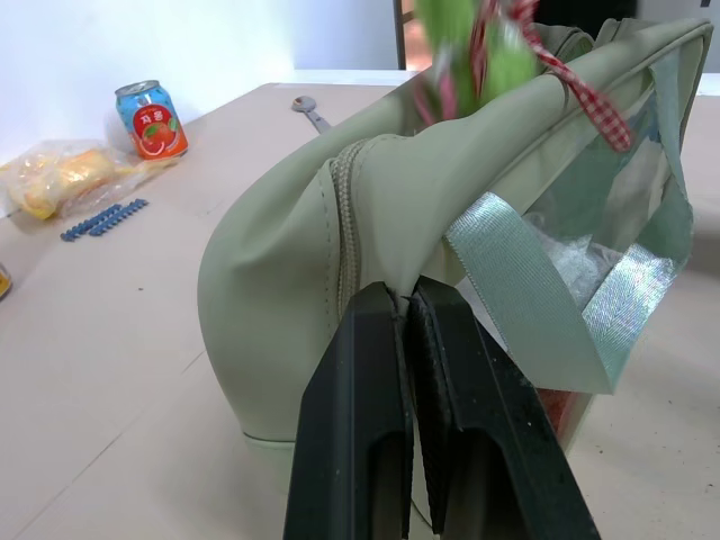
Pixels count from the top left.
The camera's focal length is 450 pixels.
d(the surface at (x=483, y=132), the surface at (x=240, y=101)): 70.1 cm.
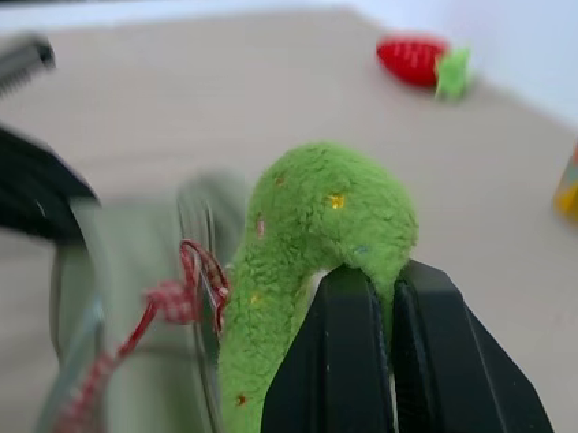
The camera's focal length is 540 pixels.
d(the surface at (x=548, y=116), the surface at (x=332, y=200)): 61.1 cm.
